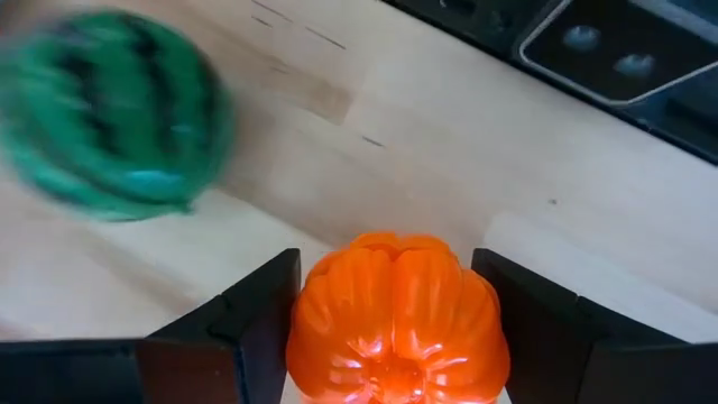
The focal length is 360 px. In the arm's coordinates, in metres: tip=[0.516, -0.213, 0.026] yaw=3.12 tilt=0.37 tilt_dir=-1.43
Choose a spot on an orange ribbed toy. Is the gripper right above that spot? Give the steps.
Orange ribbed toy: at (393, 314)
Where the gripper would land: (395, 269)
Gap right in the image ≈ -0.001 m
Gap up in the image ≈ -0.005 m
Image right, in the arm's axes = (cos(yaw), sin(yaw)) = (cos(3.12), sin(3.12)) = (-1.000, 0.022)
Image up, in the arm's axes = (-sin(yaw), cos(yaw)) = (-0.022, -1.000)
Move = gap right × image right + gap up × image up = -0.001 × (-1.000, 0.022) + (-0.005) × (-0.022, -1.000) = (0.001, 0.005) m
Goal = tip + move = (0.516, -0.213) + (0.001, 0.005) = (0.517, -0.208) m
Distance to move = √(0.001² + 0.005²) = 0.005 m
Lined up (within 0.02 m)? 0.005 < 0.02, so yes
